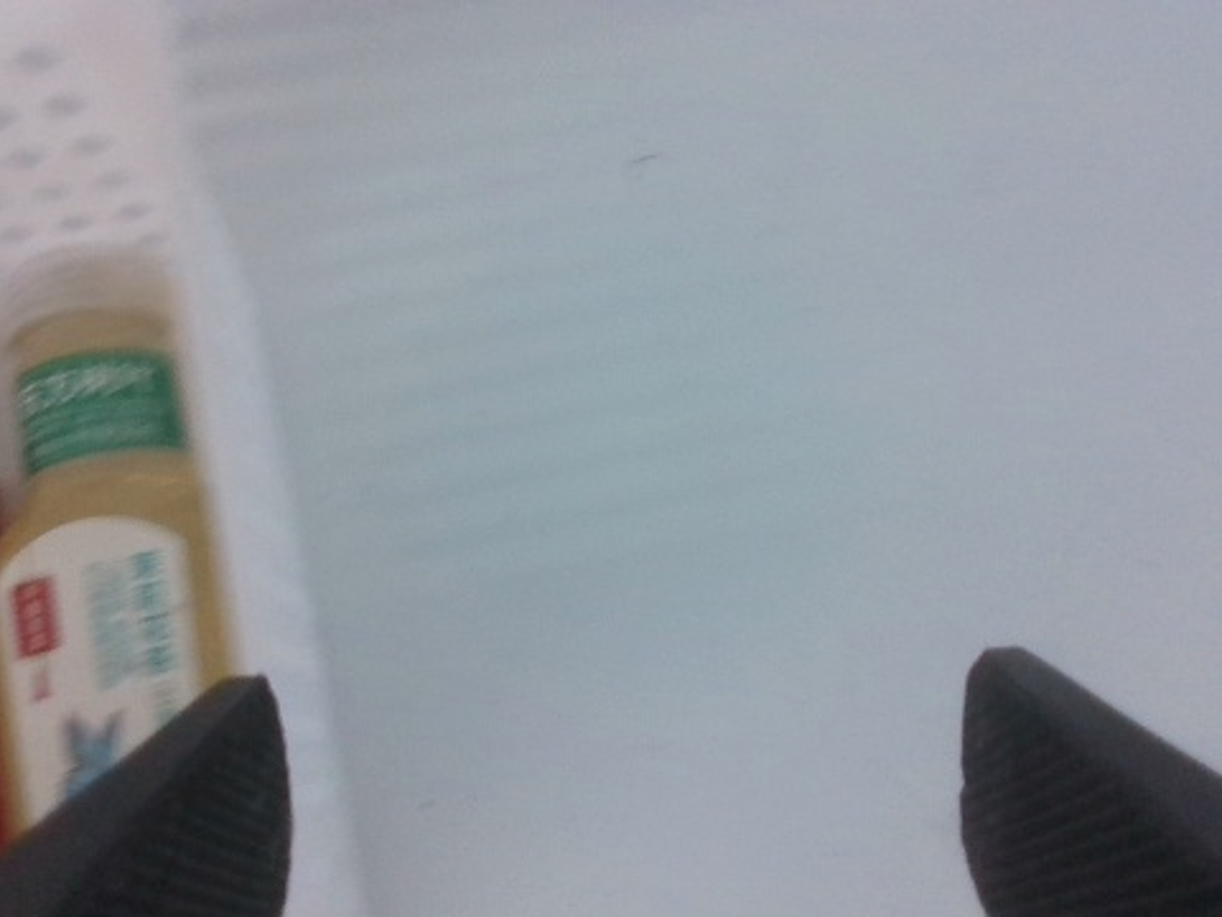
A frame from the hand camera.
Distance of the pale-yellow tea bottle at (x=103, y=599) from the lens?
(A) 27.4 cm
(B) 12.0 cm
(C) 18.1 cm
A
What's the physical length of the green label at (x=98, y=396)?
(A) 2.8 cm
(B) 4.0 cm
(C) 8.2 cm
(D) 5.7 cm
B
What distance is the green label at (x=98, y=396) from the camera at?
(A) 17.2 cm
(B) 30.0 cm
B
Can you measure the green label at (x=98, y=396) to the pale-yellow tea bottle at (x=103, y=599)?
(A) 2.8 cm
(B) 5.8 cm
B
